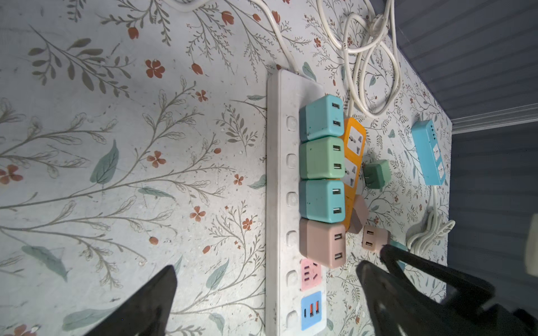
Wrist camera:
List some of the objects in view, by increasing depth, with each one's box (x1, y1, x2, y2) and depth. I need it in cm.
pink plug adapter: [300, 218, 346, 269]; 19.1 cm
blue plug adapter: [299, 179, 345, 223]; 19.1 cm
green plug adapter: [299, 137, 345, 179]; 19.6 cm
blue plug adapter: [299, 95, 344, 142]; 19.6 cm
white power strip: [265, 70, 328, 336]; 22.2 cm
orange power strip: [340, 117, 366, 231]; 29.1 cm
pink plug adapter: [347, 195, 369, 234]; 29.6 cm
green plug adapter: [363, 160, 391, 190]; 33.3 cm
white power cable: [317, 0, 402, 118]; 35.0 cm
blue plug adapter: [411, 120, 446, 185]; 45.7 cm

